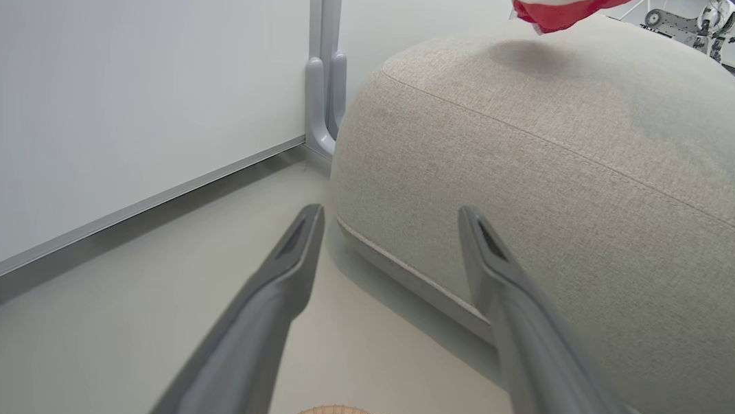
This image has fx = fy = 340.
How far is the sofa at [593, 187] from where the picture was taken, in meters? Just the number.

0.276

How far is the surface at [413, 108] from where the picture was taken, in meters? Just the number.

0.349

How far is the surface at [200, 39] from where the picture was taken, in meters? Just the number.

0.448

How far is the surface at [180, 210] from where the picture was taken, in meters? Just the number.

0.607

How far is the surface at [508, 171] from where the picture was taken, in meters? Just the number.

0.306

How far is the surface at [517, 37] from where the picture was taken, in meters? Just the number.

0.439

